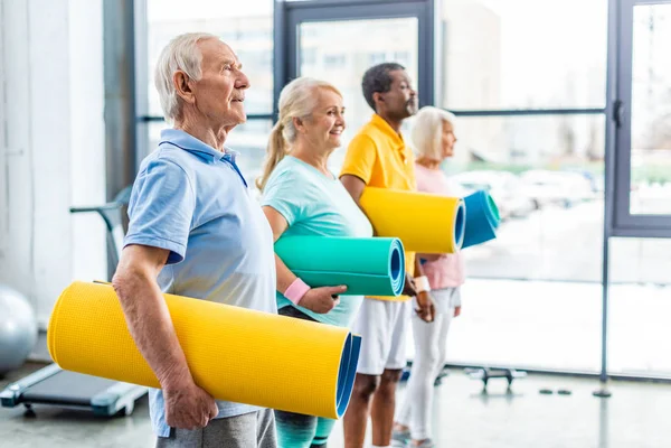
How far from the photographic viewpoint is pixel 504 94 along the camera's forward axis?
4441 millimetres

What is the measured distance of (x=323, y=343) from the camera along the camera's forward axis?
1347mm

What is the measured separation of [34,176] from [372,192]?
3.03 metres

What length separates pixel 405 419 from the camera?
3498mm

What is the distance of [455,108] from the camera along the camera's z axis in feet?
14.9

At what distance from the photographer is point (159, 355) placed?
128 cm

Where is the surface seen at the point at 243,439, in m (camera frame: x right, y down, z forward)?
(-0.17, 0.39, 1.47)

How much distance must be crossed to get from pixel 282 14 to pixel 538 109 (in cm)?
158

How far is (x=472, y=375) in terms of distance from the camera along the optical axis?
4.23 m

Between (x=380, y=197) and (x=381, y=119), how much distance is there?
1.24ft

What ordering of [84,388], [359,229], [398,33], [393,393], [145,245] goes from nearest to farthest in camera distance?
1. [145,245]
2. [359,229]
3. [393,393]
4. [84,388]
5. [398,33]

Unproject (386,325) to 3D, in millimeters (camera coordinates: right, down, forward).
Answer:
(166, 331, 2625)

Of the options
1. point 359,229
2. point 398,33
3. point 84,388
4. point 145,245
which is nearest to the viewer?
point 145,245

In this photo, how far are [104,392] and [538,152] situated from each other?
2584mm

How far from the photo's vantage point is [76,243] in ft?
15.8

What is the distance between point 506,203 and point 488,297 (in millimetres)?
580

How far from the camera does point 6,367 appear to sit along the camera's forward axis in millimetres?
4344

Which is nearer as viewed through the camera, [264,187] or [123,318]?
[123,318]

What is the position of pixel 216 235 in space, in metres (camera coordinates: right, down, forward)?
(-0.21, 0.02, 1.40)

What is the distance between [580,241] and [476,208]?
1.98m

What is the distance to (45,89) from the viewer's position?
4.78 meters

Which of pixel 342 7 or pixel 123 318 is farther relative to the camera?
pixel 342 7
